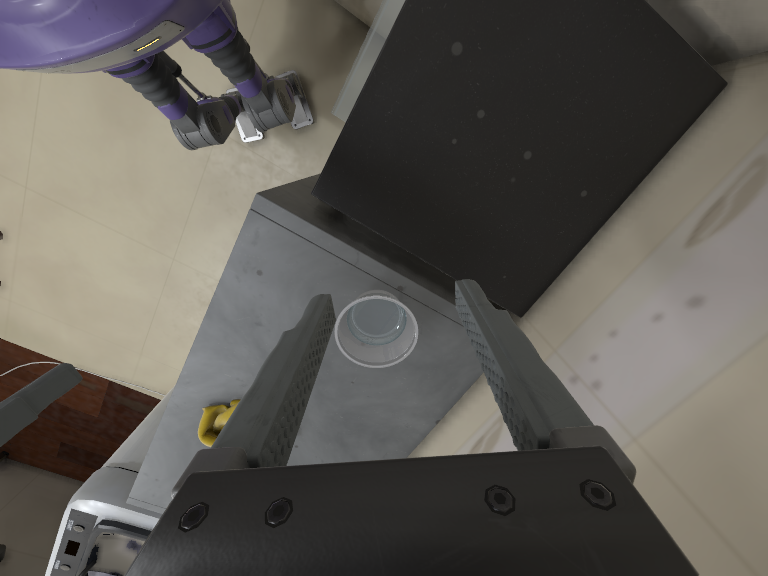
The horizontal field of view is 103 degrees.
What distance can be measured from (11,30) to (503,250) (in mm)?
719

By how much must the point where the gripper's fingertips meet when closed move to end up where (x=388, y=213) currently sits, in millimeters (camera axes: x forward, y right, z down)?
(270, 1, -114)

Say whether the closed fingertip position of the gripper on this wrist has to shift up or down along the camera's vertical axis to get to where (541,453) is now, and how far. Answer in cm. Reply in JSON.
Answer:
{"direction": "down", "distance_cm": 2.3}

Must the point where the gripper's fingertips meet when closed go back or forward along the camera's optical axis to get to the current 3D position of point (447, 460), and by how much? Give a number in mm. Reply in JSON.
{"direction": "back", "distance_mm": 111}

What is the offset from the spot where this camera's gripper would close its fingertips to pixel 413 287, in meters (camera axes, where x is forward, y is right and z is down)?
(0.295, 0.039, -0.008)

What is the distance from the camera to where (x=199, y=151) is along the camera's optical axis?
120.0cm

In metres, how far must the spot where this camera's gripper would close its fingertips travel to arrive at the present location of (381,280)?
0.292

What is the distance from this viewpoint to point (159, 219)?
1.303m

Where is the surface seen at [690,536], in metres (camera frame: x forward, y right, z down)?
(0.228, 0.229, 0.186)

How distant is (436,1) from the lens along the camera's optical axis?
1.131 feet

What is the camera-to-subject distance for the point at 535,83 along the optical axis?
0.377m

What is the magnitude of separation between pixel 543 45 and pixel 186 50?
125.8 centimetres

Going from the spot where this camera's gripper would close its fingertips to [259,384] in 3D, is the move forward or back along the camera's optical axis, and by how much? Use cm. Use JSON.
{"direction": "back", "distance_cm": 6.7}

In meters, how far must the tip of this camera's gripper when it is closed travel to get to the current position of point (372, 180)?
0.297

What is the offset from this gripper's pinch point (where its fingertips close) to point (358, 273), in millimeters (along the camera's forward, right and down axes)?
(285, -43, -29)

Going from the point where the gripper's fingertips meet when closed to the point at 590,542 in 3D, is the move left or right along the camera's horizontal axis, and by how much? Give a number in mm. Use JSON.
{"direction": "right", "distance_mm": 24}

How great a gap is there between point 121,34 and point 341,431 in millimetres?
685

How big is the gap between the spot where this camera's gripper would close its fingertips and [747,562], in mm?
293

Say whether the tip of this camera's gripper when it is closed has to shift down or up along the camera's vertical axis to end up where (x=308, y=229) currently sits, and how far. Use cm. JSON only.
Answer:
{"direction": "up", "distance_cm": 8.9}

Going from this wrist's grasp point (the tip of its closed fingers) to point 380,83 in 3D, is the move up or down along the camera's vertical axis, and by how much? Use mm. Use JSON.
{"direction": "up", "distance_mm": 259}
